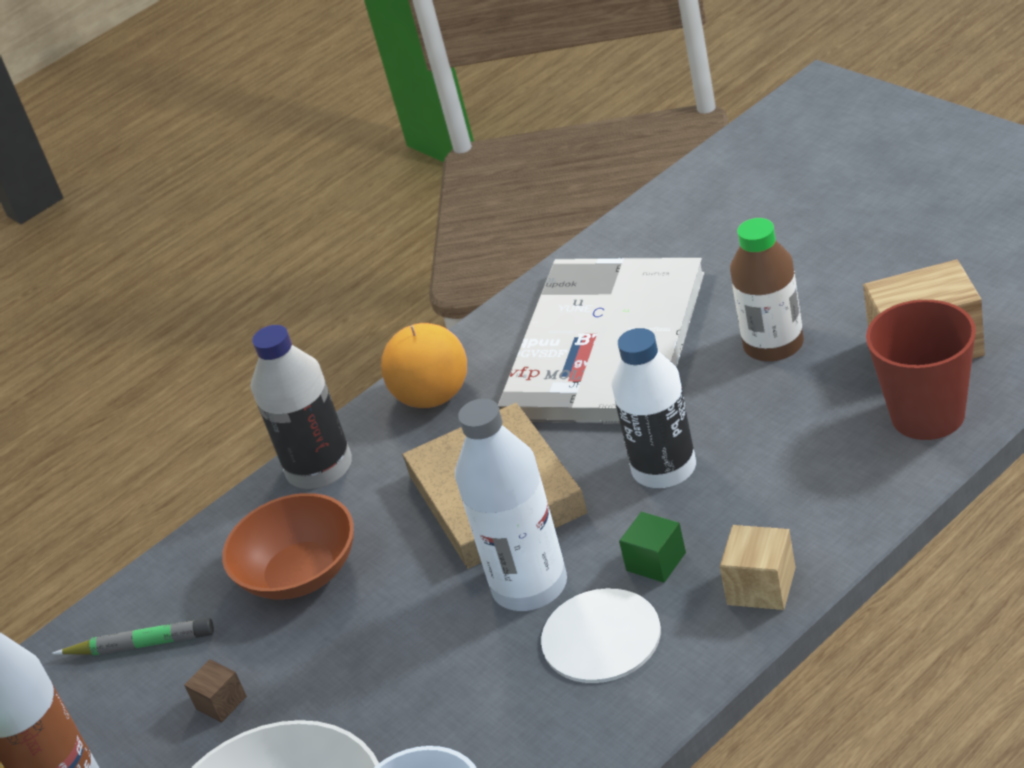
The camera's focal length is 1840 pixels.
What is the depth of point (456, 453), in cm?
153.4
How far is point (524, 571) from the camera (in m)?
1.39
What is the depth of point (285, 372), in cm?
151.4
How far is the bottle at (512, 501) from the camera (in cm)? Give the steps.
Real size ~ 5.9 cm
Edge pixels: (467, 515), (543, 493)
Size in pixels = sqrt((543 - 467)**2 + (515 - 493)**2) = 79 px
Distance = focal length * real size / size in pixels = 1840 * 5.9 / 79 = 137.4 cm
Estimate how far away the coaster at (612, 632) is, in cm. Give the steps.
Real size ~ 8.8 cm
Edge pixels: (543, 650), (658, 621)
Size in pixels = sqrt((658 - 543)**2 + (650 - 621)**2) = 119 px
Distance = focal length * real size / size in pixels = 1840 * 8.8 / 119 = 136.1 cm
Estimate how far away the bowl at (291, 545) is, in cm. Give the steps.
Real size ~ 10.8 cm
Edge pixels: (230, 576), (350, 516)
Size in pixels = sqrt((350 - 230)**2 + (576 - 516)**2) = 134 px
Distance = focal length * real size / size in pixels = 1840 * 10.8 / 134 = 148.3 cm
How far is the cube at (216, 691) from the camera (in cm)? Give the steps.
Real size ~ 4.0 cm
Edge pixels: (197, 672), (234, 709)
Size in pixels = sqrt((234 - 197)**2 + (709 - 672)**2) = 52 px
Distance = focal length * real size / size in pixels = 1840 * 4.0 / 52 = 141.5 cm
